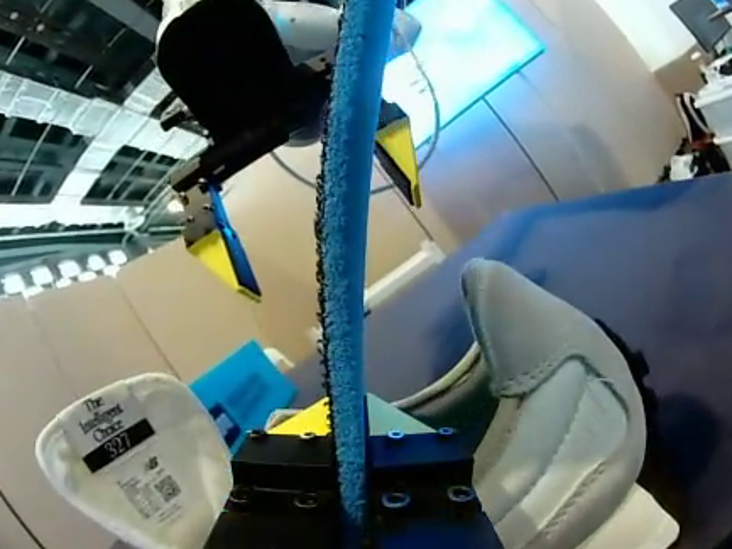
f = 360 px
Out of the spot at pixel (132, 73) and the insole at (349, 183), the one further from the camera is the spot at pixel (132, 73).
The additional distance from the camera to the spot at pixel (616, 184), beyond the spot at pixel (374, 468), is one hundred eighty-one centimetres.
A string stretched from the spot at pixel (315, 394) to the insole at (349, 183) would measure fifty-nine centimetres.
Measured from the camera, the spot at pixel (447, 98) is one hundred sixty-five centimetres away.
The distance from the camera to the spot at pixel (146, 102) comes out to three hundred eighty-nine centimetres.
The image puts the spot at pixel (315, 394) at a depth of fifty-nine centimetres.
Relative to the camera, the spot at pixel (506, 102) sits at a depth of one hundred eighty-five centimetres.
